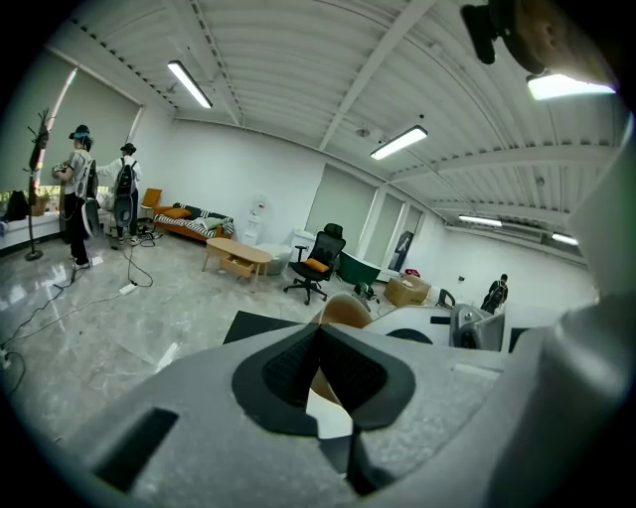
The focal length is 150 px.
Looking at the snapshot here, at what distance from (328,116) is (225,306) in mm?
3115

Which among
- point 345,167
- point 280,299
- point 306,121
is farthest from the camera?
point 345,167

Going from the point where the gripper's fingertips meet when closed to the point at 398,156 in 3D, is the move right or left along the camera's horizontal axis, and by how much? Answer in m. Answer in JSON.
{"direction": "right", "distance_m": 1.589}

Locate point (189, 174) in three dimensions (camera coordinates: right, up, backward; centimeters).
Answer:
(-292.2, 171.5, -256.5)

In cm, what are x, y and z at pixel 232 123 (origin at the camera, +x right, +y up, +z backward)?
(-186.8, 274.6, -241.1)

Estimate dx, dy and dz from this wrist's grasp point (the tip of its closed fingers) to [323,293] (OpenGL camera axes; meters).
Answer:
(0.078, -0.646, -2.218)

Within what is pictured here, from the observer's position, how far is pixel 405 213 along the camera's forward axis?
3.929 metres

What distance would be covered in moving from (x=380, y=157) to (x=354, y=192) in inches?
54.29

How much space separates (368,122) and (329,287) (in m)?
2.966

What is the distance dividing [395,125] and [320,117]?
4.060 feet

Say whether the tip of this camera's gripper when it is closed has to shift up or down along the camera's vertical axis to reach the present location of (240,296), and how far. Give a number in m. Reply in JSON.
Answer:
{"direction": "down", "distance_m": 0.527}

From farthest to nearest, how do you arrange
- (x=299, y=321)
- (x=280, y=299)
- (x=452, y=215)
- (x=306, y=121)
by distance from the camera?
(x=452, y=215) > (x=306, y=121) > (x=280, y=299) > (x=299, y=321)

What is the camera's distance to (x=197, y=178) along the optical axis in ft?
8.676

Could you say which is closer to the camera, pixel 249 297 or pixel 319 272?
pixel 249 297

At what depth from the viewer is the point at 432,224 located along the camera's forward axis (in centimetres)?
414.0

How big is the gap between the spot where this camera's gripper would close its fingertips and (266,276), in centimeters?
250.3

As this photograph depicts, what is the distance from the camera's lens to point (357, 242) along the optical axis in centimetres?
391.8

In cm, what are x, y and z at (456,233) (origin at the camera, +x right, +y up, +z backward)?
(453.7, 51.6, -386.9)

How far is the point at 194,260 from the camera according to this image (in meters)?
1.983

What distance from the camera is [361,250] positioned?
3882 millimetres

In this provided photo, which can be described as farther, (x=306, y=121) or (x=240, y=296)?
(x=306, y=121)

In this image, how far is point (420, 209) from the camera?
3.984 m

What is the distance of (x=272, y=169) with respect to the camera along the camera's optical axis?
301.0cm

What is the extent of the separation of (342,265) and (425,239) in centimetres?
303.0

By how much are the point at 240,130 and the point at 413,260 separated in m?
5.884

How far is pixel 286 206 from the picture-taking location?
10.680ft
